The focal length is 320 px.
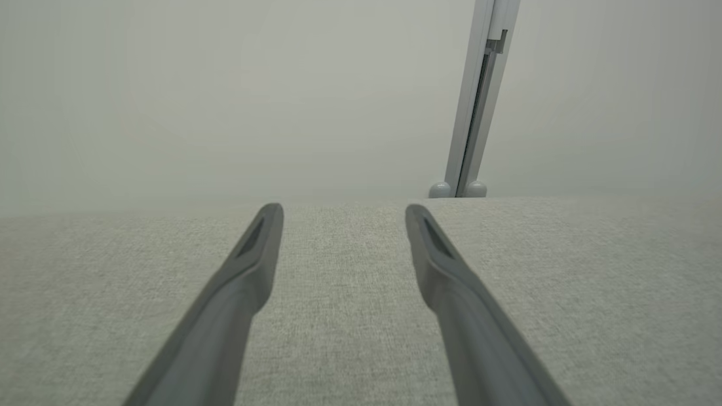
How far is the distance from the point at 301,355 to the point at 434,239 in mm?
99

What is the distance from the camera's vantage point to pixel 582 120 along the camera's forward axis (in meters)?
0.578

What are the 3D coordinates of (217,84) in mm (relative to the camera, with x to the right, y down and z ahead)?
(-221, -183, 485)

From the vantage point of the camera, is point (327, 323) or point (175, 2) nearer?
point (327, 323)

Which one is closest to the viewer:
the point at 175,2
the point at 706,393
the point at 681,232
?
the point at 706,393

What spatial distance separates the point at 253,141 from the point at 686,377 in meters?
0.544

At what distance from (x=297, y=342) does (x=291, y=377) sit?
0.018m

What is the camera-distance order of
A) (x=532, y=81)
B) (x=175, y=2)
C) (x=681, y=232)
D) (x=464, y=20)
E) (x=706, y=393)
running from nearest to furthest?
(x=706, y=393) → (x=681, y=232) → (x=175, y=2) → (x=464, y=20) → (x=532, y=81)

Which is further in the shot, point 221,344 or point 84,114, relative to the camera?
point 84,114

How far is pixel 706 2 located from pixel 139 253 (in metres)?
0.854

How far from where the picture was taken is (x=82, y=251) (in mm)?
222

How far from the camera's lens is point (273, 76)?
1.600ft

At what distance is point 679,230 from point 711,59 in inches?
21.05

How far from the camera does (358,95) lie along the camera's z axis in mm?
515

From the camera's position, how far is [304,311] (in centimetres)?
17.4

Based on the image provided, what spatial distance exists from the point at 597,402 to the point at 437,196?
1.620 feet

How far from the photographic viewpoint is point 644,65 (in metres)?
0.536

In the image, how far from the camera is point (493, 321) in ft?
0.216

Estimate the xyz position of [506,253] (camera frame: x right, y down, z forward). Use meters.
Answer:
(0.100, 0.035, 0.224)

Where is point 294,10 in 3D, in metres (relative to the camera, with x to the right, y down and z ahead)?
(-0.095, -0.276, 0.446)

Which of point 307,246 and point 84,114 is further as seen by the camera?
point 84,114

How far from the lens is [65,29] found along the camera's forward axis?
423 millimetres

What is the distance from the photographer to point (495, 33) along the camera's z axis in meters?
0.496
